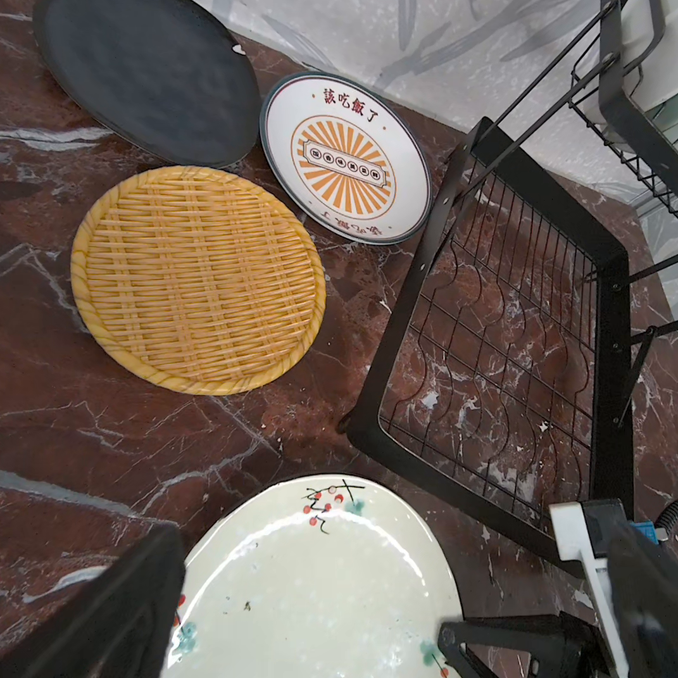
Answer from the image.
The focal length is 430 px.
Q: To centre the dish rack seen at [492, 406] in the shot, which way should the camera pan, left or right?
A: Right
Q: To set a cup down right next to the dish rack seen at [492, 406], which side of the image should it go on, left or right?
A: Right
